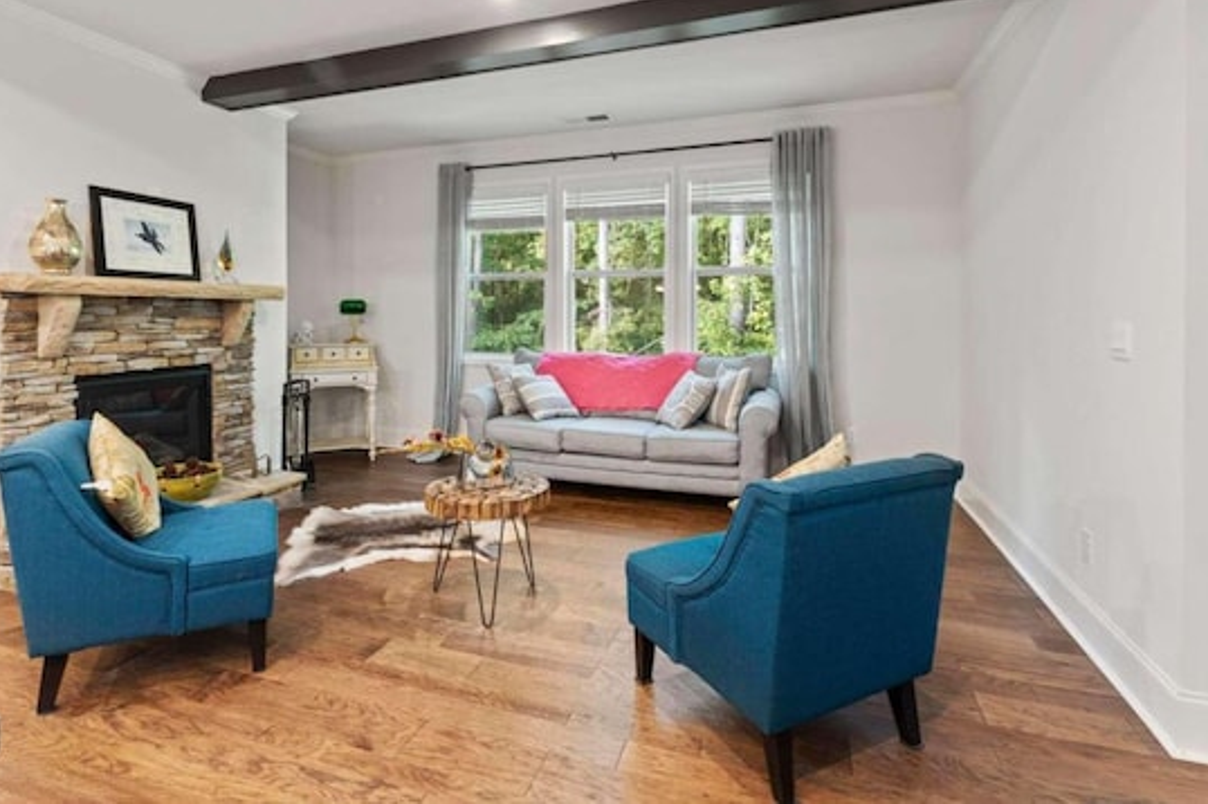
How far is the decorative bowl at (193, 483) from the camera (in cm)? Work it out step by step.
Edges: (157, 479), (221, 479)
Physical size ~ 32.9 cm
Size in pixels = 221 - 157 = 64 px
Focal length ~ 660 px
Distance from the camera = focal length * physical size / size in pixels = 660 * 32.9 / 64 = 339.3 cm
